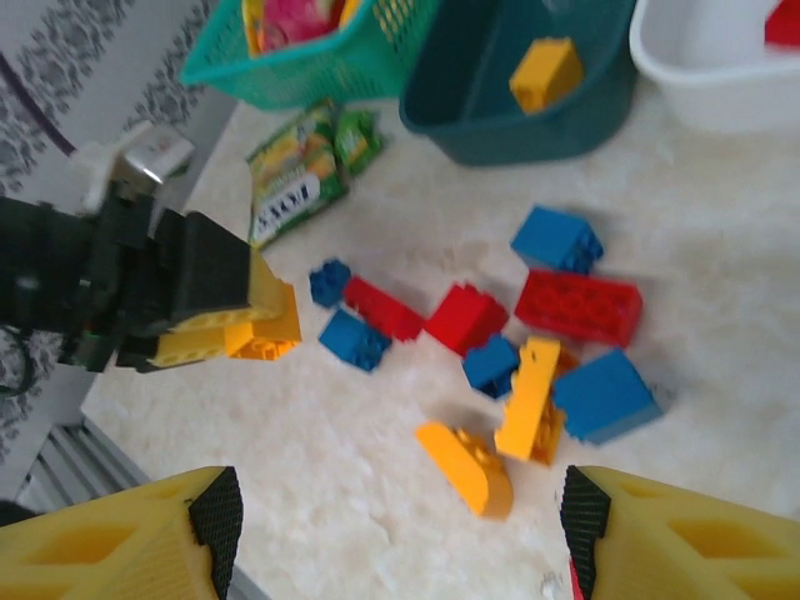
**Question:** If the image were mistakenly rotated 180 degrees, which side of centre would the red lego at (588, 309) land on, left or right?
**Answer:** left

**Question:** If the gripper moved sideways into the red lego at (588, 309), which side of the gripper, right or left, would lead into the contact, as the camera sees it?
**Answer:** right

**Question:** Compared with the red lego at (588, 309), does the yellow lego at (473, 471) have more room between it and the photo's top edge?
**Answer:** yes

